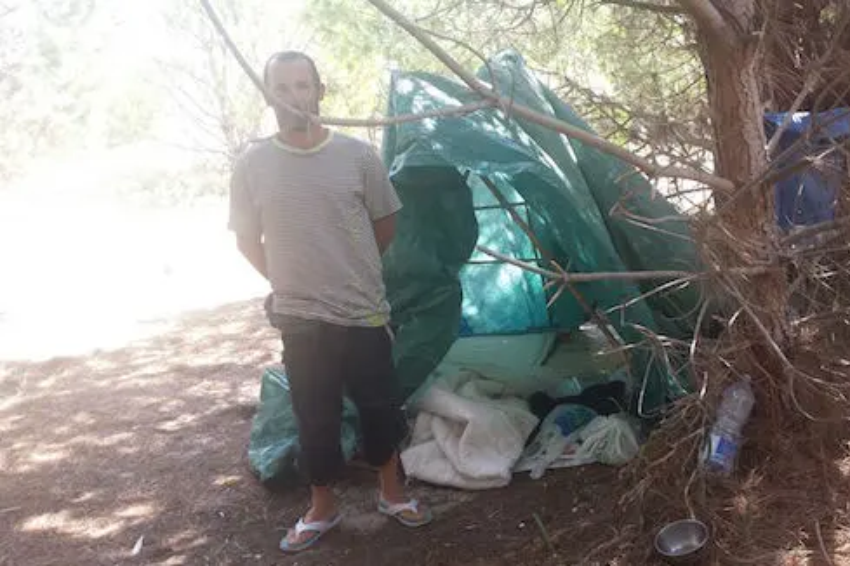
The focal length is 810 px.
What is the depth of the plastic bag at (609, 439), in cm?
324.4
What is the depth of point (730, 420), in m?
2.57
